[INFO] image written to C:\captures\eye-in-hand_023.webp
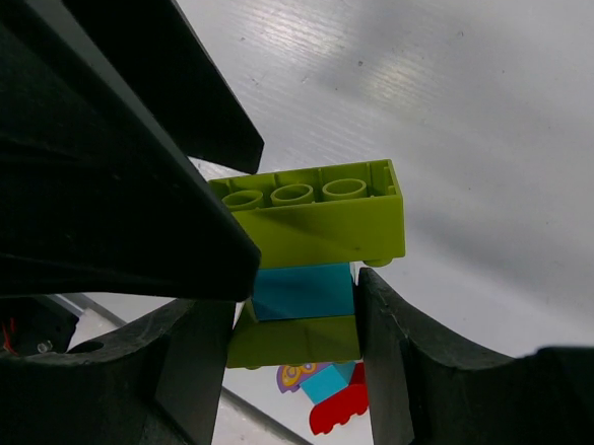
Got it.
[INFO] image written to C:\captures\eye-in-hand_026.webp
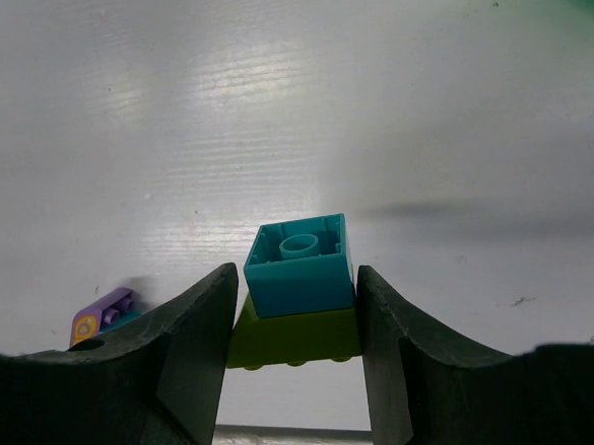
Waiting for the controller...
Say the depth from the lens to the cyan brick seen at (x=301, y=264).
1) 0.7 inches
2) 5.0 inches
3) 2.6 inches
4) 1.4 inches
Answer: 2
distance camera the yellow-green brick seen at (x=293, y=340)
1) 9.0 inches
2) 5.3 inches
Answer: 2
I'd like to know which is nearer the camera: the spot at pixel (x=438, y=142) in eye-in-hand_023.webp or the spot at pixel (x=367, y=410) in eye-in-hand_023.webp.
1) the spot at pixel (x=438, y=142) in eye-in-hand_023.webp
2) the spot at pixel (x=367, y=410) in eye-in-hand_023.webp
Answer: 1
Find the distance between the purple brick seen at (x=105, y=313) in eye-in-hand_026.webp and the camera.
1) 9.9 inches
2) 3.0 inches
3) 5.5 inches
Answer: 1
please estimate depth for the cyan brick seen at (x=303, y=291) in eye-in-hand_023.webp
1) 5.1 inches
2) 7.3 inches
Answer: 1
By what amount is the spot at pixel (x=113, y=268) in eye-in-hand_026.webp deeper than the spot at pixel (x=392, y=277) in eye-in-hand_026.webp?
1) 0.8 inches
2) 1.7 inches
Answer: 2
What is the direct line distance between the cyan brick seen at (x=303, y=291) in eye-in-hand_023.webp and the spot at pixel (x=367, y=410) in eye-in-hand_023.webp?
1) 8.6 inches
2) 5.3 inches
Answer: 1
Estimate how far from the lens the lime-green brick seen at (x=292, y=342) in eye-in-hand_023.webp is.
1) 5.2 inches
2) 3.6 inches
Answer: 1
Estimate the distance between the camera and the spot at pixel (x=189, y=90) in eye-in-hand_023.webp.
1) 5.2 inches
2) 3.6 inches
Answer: 1
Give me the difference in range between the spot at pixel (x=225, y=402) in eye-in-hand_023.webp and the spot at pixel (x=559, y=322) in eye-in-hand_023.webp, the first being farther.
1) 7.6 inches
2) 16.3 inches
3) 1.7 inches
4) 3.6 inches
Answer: 4
